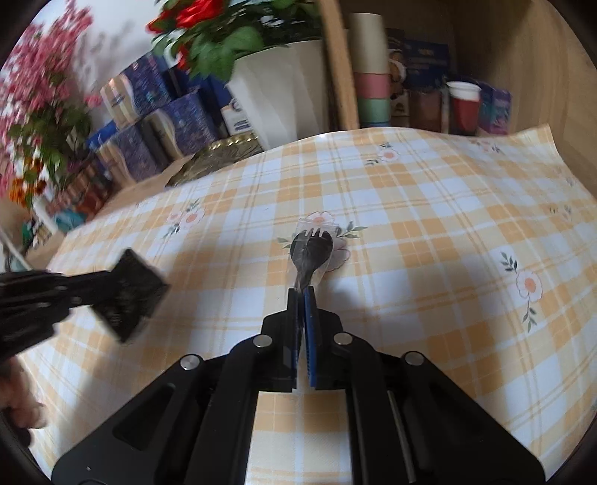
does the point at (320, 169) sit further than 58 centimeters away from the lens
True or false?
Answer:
False
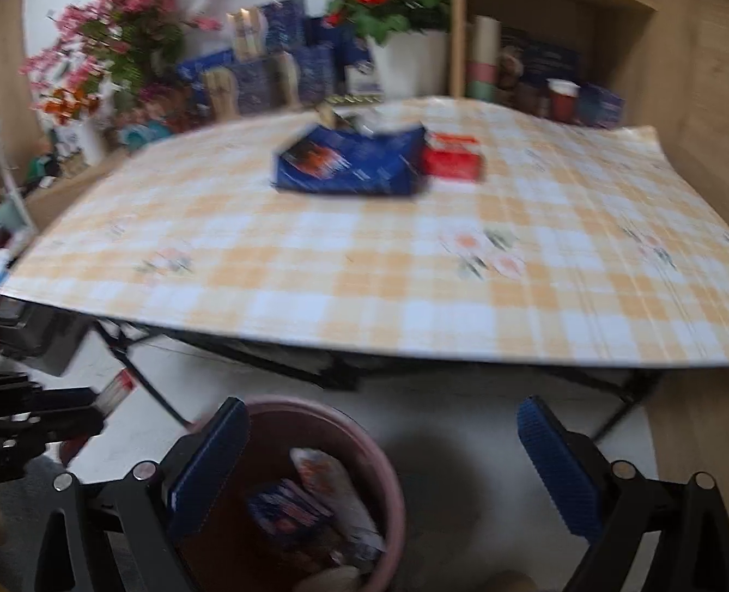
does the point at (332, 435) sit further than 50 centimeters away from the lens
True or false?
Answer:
False
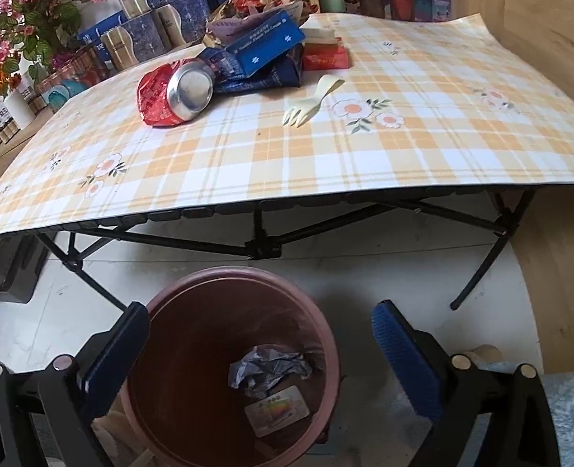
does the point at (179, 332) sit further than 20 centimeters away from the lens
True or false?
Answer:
True
